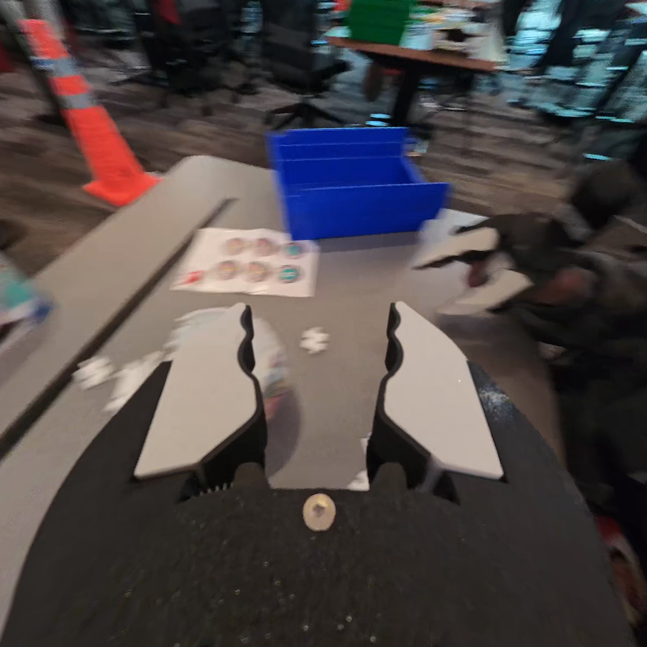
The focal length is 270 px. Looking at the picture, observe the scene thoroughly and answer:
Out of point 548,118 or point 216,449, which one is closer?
point 216,449

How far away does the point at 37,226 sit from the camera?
1.438m

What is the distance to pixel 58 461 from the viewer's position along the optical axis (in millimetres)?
279

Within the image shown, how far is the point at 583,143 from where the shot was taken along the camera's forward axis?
7.892 ft

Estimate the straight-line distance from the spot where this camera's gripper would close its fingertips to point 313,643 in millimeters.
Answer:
119

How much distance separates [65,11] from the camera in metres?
3.258

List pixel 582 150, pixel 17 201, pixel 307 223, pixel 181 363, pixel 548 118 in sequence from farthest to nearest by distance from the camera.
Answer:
1. pixel 548 118
2. pixel 582 150
3. pixel 17 201
4. pixel 307 223
5. pixel 181 363

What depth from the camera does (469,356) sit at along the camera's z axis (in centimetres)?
37.8

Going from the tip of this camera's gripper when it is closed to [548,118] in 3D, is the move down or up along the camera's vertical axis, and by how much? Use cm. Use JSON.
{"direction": "up", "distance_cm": 204.4}

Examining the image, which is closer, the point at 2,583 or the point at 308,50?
the point at 2,583

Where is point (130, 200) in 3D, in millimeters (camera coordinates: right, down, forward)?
(-1134, -723, 1598)

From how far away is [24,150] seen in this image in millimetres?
1850

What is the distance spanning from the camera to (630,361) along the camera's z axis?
1.031ft

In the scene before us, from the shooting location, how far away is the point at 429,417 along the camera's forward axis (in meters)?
0.071

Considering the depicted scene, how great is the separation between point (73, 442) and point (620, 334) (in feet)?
2.065

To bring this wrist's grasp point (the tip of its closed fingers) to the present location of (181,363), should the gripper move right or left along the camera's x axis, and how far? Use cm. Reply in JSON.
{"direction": "left", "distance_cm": 4.5}

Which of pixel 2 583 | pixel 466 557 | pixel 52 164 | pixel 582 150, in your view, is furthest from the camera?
pixel 582 150

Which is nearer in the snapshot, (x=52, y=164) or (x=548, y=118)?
(x=52, y=164)

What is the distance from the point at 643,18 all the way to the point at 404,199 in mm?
3541

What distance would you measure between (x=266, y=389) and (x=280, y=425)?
0.329 ft

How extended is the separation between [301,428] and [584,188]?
34.8 cm

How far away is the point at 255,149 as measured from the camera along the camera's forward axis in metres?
2.048

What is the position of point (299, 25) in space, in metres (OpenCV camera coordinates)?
(-0.140, -1.732, 1.579)

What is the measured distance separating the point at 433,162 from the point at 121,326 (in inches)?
93.71

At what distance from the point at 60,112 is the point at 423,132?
274.1 cm

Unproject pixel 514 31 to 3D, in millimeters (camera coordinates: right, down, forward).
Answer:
(1622, -2488, 2310)

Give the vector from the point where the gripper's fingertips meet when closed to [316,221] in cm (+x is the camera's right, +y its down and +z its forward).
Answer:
(-1.1, -16.4, 32.0)
